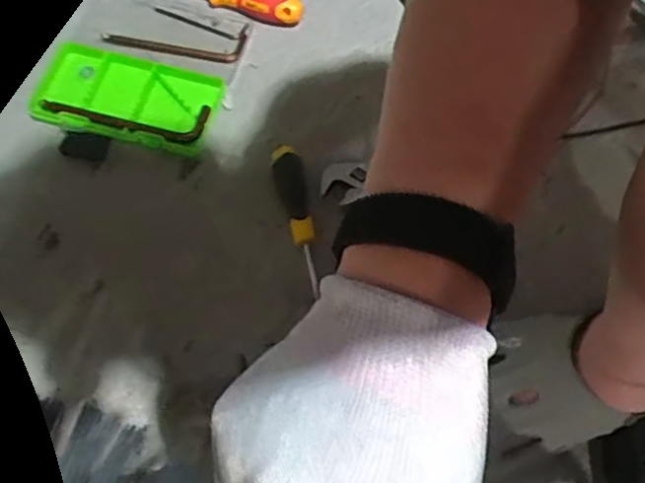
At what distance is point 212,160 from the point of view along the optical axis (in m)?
0.637

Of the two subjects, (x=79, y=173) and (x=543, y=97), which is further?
(x=79, y=173)

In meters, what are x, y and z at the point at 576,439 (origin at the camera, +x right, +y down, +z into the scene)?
(0.188, 0.146, 0.467)

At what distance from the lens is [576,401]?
0.460m

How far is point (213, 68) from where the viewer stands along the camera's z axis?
68.7 centimetres

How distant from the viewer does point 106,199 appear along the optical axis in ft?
2.027

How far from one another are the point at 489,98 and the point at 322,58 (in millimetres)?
480

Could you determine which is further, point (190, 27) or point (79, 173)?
point (190, 27)

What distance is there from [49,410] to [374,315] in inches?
16.21

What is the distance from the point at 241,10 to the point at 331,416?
2.047 feet

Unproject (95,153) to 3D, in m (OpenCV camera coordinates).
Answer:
(-0.231, -0.090, 0.643)

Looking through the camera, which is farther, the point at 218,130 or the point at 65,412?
the point at 218,130

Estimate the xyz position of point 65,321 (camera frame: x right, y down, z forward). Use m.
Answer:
(-0.228, 0.071, 0.561)

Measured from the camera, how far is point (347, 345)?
0.705 ft

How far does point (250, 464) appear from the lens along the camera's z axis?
199 millimetres

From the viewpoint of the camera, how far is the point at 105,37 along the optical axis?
690 millimetres

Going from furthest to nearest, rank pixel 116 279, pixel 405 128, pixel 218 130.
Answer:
pixel 218 130 → pixel 116 279 → pixel 405 128

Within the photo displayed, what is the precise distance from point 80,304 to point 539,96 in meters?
0.452

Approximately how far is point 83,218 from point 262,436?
46.2 centimetres

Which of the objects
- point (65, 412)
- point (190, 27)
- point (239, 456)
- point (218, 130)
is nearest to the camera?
point (239, 456)

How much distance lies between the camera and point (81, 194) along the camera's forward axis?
2.016ft

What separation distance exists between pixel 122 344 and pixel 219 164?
0.200 meters

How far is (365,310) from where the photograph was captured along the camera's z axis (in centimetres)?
22.0
